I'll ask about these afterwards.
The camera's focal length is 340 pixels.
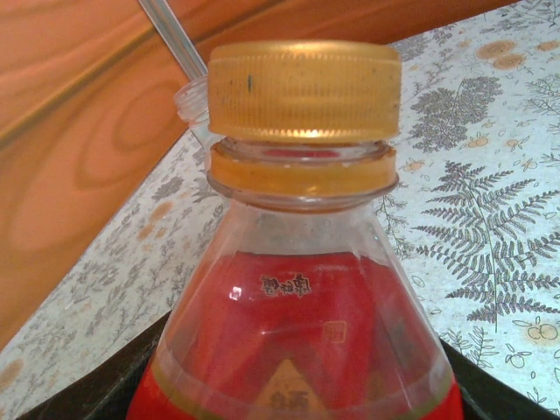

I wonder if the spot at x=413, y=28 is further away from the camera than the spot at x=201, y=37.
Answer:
No.
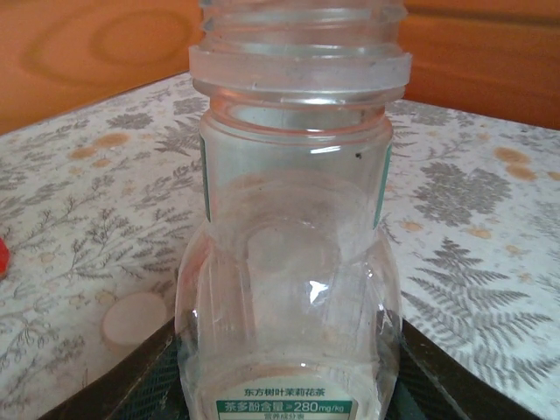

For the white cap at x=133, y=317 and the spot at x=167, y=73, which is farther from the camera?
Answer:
The spot at x=167, y=73.
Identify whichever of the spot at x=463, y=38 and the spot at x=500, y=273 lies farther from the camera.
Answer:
The spot at x=463, y=38.
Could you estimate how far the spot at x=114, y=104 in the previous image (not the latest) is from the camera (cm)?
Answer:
64.0 centimetres.
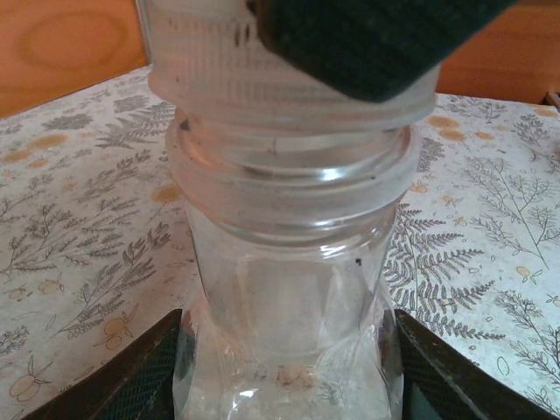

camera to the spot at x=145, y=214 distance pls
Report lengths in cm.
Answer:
28.3 centimetres.
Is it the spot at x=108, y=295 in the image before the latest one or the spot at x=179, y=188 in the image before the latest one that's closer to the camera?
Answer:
The spot at x=108, y=295 in the image before the latest one.
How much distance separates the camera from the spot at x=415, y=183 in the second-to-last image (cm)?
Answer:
35.5 centimetres.
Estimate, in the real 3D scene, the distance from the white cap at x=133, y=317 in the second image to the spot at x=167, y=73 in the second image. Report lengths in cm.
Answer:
58.2 centimetres.
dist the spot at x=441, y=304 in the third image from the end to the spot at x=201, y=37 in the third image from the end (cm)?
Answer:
71.9 centimetres.
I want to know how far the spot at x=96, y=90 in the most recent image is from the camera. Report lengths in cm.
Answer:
55.5 centimetres.
